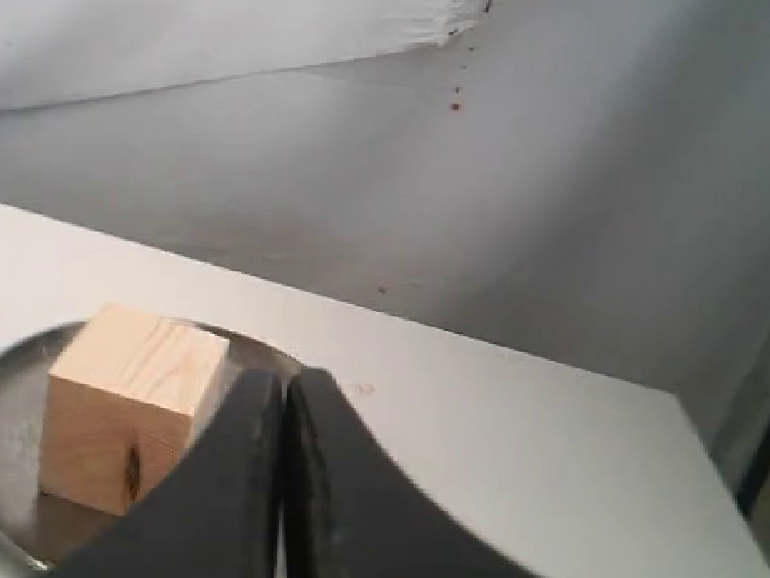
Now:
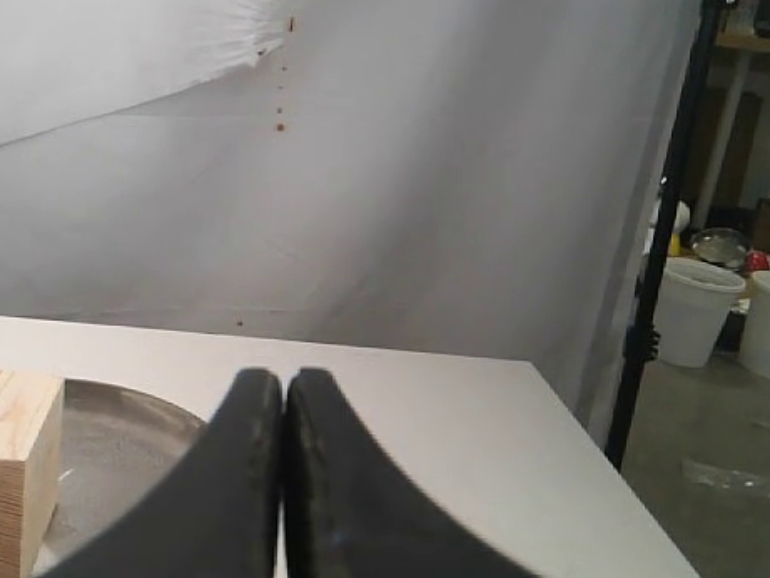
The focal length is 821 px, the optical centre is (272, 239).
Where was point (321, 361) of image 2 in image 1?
[458, 353]
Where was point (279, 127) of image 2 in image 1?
[454, 106]
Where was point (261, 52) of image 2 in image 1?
[452, 32]
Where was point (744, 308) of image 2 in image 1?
out of view
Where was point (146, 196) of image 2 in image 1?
[312, 154]
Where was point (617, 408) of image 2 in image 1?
[755, 449]
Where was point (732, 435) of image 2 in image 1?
out of view
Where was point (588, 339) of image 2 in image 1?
[739, 373]
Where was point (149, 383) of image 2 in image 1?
[294, 345]
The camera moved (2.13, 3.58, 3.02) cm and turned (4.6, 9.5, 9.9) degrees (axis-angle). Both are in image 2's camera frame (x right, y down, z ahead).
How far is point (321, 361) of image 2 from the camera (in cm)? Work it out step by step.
Same point in image 1: (458, 353)
Lens distortion: small
With the camera's turn undone = (458, 353) rotated by (-4.6, -9.5, -9.9) degrees = (343, 395)
Disparity in y = 395 − 361 = 34 px
Pixels from centre = 395 − 239 = 156 px
Depth = (focal length × move down − pixels from centre × move ahead) ÷ disparity = (821 × 3.58 − 156 × 3.02) ÷ 34 = (2939.18 − 471.12) ÷ 34 = 2468.06 ÷ 34 = 72.6 cm
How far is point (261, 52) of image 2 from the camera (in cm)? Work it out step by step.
Same point in image 1: (452, 32)
Lens distortion: small
With the camera's turn undone = (452, 32) rotated by (-4.6, -9.5, -9.9) degrees = (281, 89)
Disparity in y = 89 − 52 = 37 px
Pixels from centre = 89 − 239 = -150 px
Depth = (focal length × move down − pixels from centre × move ahead) ÷ disparity = (821 × 3.58 − (-150) × 3.02) ÷ 37 = (2939.18 − (-453)) ÷ 37 = 3392.18 ÷ 37 = 91.7 cm
